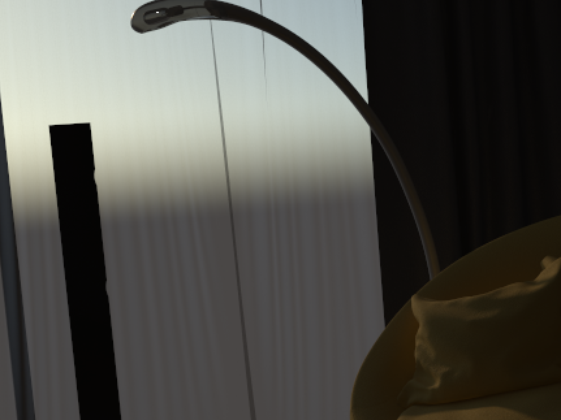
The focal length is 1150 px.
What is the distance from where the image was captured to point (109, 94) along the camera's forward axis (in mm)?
5154

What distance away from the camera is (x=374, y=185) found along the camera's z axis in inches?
198

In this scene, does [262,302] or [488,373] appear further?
[262,302]

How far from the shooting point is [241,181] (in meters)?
5.30

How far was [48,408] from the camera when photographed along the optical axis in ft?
16.5

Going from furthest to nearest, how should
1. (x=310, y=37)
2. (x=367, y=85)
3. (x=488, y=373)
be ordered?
(x=310, y=37) → (x=367, y=85) → (x=488, y=373)

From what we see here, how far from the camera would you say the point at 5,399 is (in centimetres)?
502

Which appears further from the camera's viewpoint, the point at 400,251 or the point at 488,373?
the point at 400,251

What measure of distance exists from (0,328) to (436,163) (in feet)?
6.61

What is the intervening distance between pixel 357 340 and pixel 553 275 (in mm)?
1889

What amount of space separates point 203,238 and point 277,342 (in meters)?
0.58

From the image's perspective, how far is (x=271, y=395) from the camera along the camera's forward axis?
17.3 feet

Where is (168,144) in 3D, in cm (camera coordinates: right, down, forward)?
(-49, -29, 523)

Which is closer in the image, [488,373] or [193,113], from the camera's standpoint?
[488,373]

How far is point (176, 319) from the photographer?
17.0 feet

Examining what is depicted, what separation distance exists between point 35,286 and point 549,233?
7.45 ft

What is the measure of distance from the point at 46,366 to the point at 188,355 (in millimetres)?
613

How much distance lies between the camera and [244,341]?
5264 millimetres

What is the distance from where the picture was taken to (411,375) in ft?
12.6

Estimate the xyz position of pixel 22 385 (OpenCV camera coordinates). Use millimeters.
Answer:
(-1082, 747, 4986)

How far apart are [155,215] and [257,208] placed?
1.51ft

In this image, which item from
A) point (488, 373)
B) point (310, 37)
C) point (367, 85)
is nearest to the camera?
point (488, 373)

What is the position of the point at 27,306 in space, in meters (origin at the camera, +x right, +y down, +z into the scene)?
(-1.07, 0.41, 5.04)
